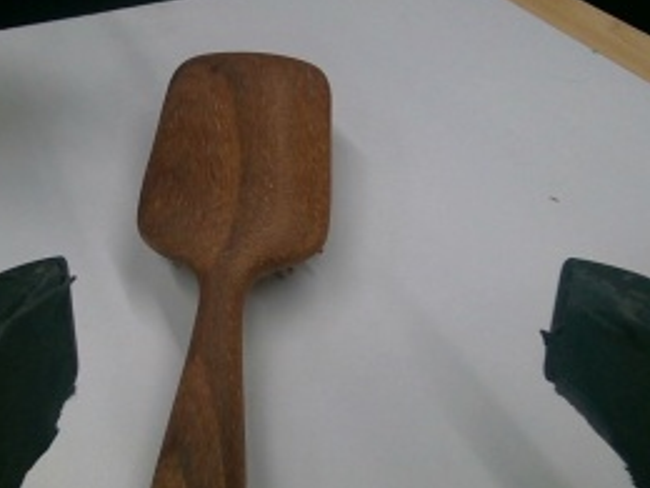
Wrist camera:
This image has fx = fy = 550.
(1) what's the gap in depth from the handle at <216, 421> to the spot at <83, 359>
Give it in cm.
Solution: 3.7 centimeters
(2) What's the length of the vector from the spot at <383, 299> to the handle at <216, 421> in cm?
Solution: 10.0 centimeters
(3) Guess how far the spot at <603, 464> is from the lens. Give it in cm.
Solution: 20.5 centimeters
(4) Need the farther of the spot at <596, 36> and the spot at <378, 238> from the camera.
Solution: the spot at <596, 36>
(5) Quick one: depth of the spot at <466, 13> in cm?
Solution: 44.3 centimeters
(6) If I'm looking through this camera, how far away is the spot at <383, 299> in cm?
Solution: 24.5 centimeters
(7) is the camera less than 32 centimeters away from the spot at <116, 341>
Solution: yes
